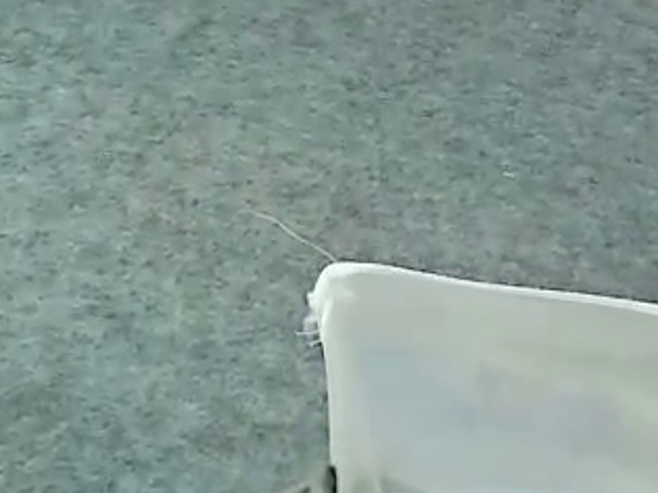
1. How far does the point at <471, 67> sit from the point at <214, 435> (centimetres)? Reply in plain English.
Just about 21.3 cm.
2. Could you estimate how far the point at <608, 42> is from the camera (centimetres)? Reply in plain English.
About 43.3 cm.
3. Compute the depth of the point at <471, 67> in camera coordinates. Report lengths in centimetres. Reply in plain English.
It's 42.5 cm away.
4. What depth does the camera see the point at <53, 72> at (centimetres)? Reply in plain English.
The point at <53, 72> sits about 42.6 cm away.
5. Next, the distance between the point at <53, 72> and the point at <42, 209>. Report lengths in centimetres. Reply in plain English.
About 8.3 cm apart.
